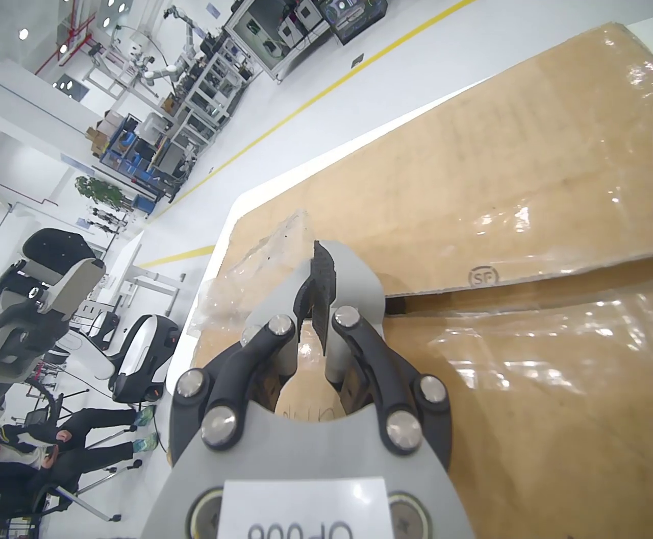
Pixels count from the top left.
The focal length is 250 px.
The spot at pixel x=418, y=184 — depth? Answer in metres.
The spot at pixel x=418, y=184 sits about 0.124 m away.
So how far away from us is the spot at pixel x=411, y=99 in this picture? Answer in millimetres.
I'd estimate 1326 mm.
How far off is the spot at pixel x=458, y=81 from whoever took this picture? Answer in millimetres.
Somewhere near 1144 mm.
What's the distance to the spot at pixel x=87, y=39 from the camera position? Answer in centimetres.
415.9 cm from the camera.
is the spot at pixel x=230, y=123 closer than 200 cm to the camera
no
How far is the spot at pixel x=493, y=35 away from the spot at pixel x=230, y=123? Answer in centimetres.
Somewhere around 390.8 cm.
